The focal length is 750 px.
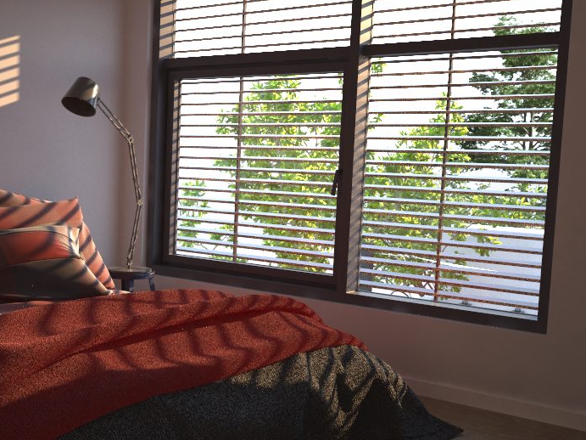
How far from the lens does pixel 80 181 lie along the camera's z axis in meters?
4.77

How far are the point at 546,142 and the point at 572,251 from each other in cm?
57

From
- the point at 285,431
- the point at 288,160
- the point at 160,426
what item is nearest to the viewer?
the point at 160,426

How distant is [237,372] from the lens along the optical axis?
255 cm

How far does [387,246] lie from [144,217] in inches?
68.0

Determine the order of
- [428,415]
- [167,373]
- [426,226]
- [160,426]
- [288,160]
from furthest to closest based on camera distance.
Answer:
1. [288,160]
2. [426,226]
3. [428,415]
4. [167,373]
5. [160,426]

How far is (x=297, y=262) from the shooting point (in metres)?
4.58

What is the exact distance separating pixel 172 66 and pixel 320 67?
1126 mm

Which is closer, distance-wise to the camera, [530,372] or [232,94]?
[530,372]

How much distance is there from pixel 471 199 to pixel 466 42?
31.5 inches

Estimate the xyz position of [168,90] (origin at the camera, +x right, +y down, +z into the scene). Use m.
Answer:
(-0.84, -0.87, 5.02)

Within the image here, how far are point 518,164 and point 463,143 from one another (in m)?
0.31

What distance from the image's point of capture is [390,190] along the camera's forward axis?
13.9ft

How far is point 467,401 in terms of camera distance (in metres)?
3.85

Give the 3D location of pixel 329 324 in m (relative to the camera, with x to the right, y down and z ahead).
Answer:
(0.21, 0.59, 4.28)

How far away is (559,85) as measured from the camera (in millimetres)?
3646

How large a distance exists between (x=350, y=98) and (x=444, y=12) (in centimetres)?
66

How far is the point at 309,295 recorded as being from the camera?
14.4 feet

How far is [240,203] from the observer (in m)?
4.80

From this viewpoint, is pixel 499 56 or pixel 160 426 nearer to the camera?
pixel 160 426

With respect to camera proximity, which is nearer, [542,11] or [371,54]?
[542,11]

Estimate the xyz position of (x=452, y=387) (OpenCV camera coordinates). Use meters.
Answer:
(0.81, 0.86, 3.89)

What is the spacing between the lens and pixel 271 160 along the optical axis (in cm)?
466
